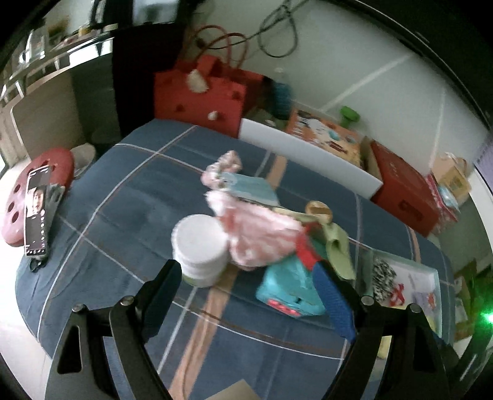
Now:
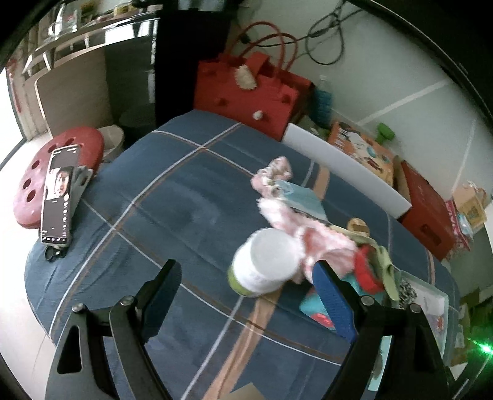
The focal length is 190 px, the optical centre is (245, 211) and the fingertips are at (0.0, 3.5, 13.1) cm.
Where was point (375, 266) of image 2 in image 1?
[323, 243]
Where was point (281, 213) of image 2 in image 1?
[223, 203]
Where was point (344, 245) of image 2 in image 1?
[287, 226]
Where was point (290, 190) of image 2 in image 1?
[233, 180]
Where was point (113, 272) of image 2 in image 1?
[83, 274]
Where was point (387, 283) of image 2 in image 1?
[335, 258]
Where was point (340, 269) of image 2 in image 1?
[276, 248]
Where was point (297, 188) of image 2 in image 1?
[246, 179]
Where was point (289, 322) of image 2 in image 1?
[245, 310]
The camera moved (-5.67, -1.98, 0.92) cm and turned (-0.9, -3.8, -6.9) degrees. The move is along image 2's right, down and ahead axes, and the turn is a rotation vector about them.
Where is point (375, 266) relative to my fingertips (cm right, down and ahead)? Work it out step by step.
Match in image 1: (323, 243)
Lens distortion: too large to triangulate
Estimated depth ≈ 15.9 cm
Right of the camera ≈ 13.7 cm
Down from the camera ≈ 5.7 cm
From the fingertips = (right, down, depth) − fingertips = (13.7, 5.7, 15.9) − (0.0, 3.5, 13.1) = (13.7, 2.2, 2.8) cm
Between the fingers? no
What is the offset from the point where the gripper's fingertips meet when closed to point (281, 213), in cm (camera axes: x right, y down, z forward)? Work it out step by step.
Match in image 1: (223, 203)
Lens distortion: small
Without the rotation = (223, 203) rotated by (0.9, 3.8, 6.9) degrees = (237, 198)
Shift in x = 237 − 281 = -44 px
Pixels from centre = 237 − 245 = -8 px
Depth = (focal length × move right − pixels from centre × move ahead) ÷ shift = (190 × (-5.67) − (-8) × 0.92) ÷ (-44) = (-1077.3 − (-7.36)) ÷ (-44) = -1069.94 ÷ (-44) = 24.3 cm
Right of the camera = (x − centre x) × depth ÷ focal length = (281 − 245) × 24.3 ÷ 190 = 4.6 cm
Down from the camera = (y − centre y) × depth ÷ focal length = (213 − 211) × 24.3 ÷ 190 = 0.3 cm
From the fingertips = (right, down, depth) − fingertips = (4.6, 0.3, 24.3) − (0.0, 3.5, 13.1) = (4.6, -3.2, 11.2) cm
Between the fingers? no
